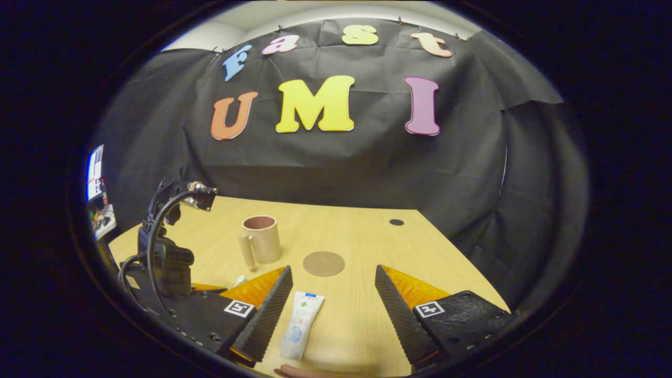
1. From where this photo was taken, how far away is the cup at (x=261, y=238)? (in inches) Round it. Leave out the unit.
11
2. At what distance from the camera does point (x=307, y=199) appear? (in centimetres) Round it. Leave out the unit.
71
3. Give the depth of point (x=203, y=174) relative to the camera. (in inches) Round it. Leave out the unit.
30
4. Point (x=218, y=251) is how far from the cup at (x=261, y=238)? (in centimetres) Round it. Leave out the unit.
17
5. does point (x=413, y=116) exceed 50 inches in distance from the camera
No.
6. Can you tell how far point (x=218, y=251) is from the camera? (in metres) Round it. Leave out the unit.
0.32
